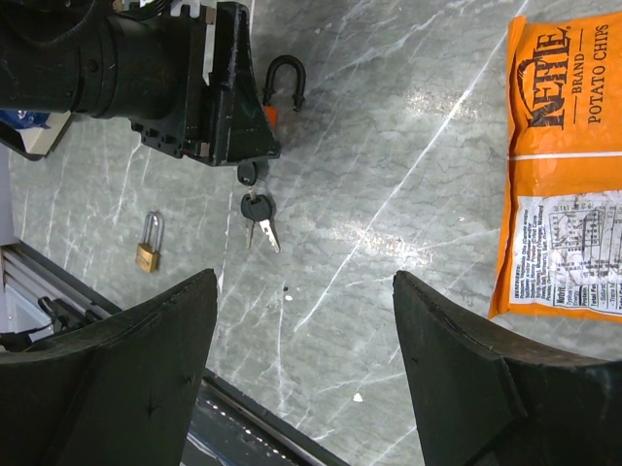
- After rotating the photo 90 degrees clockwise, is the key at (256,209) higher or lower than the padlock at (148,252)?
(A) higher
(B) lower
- B
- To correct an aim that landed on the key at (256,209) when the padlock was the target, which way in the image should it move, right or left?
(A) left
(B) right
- A
